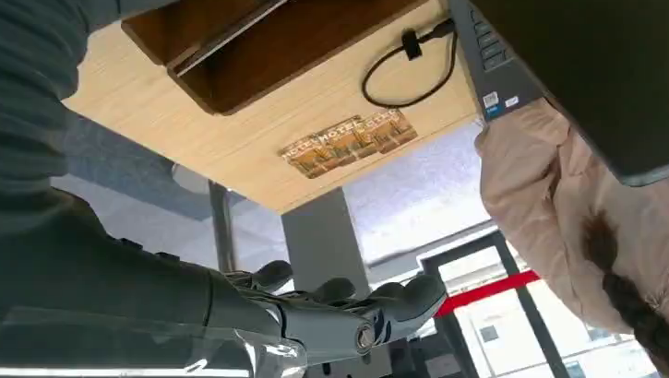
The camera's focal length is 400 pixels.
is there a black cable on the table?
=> yes, a black cable is curled on the table.
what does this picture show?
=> a tilted view past a dark robot hand of a light wooden table with a brown box, some hotel cards, a black cable and part of a laptop, with a person in a pale pink top beside it.
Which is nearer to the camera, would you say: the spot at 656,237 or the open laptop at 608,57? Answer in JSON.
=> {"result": "open laptop at 608,57"}
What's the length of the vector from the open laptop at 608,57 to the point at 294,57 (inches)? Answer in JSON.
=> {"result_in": 5.1}
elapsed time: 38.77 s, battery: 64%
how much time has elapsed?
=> 38.77 s
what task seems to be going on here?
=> the robot hand seems to be getting ready to handle the cards on the table.
